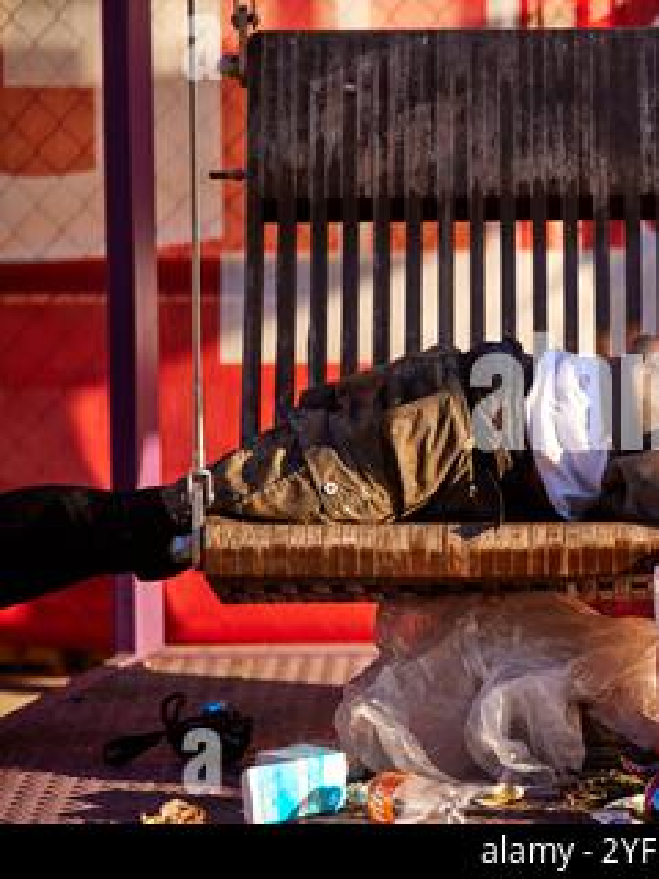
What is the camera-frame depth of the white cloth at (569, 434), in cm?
821.9
